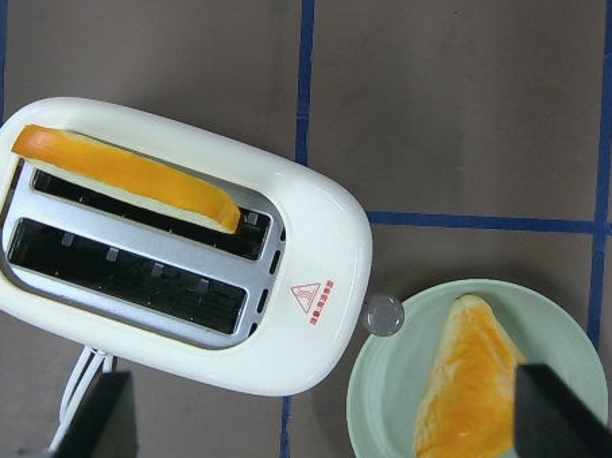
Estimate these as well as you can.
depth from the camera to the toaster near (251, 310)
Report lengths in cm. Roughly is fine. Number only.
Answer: 34
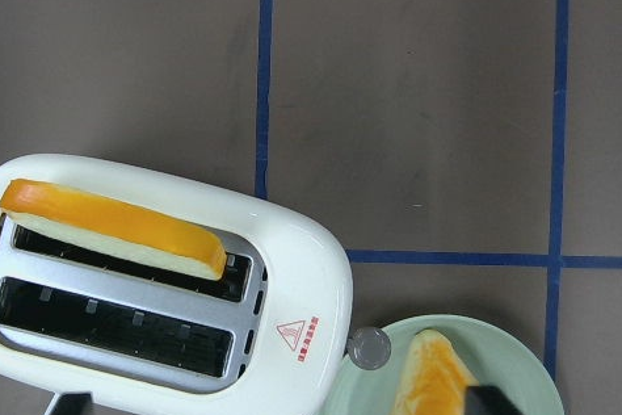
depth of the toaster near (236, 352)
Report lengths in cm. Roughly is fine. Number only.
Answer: 33
